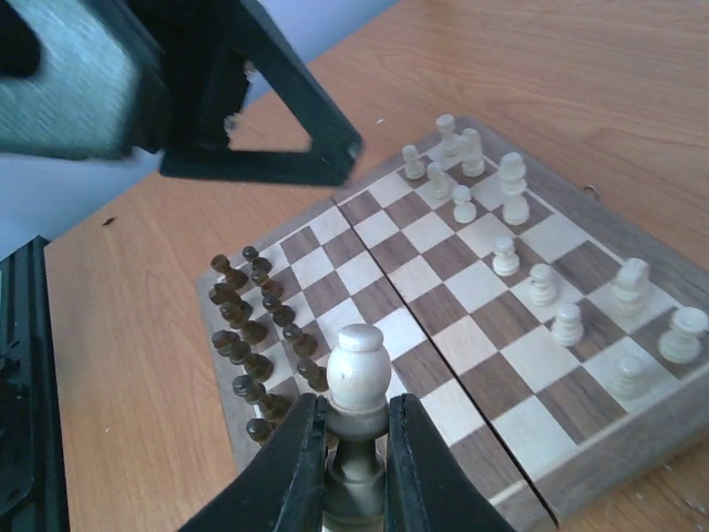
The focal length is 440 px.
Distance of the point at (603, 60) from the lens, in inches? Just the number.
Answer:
15.9
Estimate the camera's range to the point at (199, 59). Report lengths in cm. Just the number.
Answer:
14.0
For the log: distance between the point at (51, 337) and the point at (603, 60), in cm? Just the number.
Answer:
62.4
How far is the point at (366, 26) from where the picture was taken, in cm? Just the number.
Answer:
63.7
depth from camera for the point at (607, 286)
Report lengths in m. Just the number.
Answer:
0.250
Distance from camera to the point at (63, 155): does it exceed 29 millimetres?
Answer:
Yes
